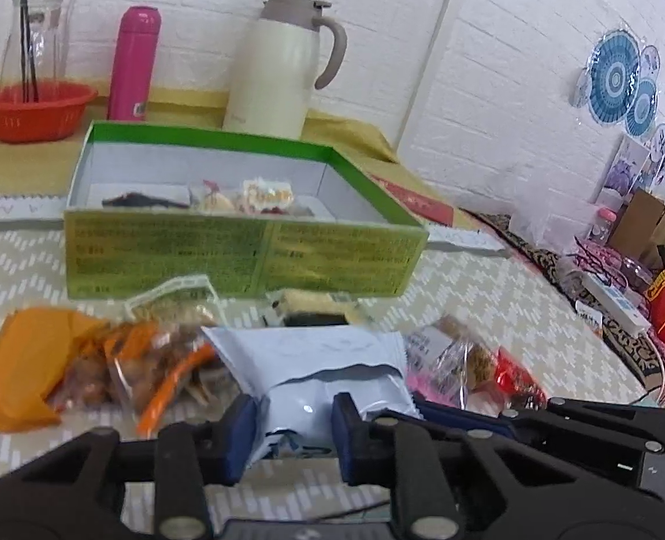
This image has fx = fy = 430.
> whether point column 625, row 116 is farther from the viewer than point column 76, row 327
Yep
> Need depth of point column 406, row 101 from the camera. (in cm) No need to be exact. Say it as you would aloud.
Eighty-six centimetres
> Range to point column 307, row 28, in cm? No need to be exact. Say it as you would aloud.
Sixty centimetres
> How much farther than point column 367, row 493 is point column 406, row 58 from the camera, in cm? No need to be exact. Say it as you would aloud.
Fifty-nine centimetres
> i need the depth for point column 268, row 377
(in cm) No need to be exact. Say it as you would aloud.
Sixteen centimetres
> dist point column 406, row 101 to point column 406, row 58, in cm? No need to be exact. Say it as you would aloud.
Ten centimetres
